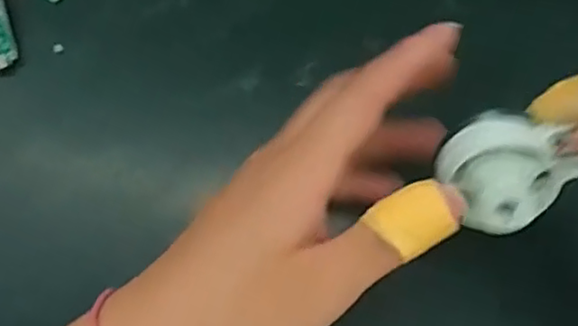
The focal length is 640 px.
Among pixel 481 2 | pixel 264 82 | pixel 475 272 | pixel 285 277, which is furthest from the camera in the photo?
pixel 475 272

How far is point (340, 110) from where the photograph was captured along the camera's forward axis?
21.4cm

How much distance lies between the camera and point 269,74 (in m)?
0.325

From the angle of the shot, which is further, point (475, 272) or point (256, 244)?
point (475, 272)

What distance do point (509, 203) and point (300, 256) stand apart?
0.243 feet

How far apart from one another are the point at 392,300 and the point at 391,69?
0.279 meters

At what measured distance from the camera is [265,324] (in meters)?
0.203

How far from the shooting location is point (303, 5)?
0.334 metres

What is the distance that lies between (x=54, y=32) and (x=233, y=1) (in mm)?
93

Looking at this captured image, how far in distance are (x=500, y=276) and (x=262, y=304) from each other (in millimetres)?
287

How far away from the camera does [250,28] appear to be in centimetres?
32.9

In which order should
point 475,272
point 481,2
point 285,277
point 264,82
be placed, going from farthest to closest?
1. point 475,272
2. point 481,2
3. point 264,82
4. point 285,277

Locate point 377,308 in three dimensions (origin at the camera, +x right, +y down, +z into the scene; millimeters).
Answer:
(63, 104, 459)

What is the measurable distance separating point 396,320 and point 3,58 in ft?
1.011

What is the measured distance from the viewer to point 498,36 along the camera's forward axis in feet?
1.244

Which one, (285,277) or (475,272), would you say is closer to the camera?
(285,277)

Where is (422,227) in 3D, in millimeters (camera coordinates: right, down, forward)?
(41, 20, 198)

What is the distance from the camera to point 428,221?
197 millimetres

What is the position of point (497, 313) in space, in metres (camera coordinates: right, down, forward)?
(0.141, 0.103, 0.441)

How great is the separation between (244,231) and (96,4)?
176 millimetres

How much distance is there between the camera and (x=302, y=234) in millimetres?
204

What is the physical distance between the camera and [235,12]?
1.081ft

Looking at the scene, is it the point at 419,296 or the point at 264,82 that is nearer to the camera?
the point at 264,82
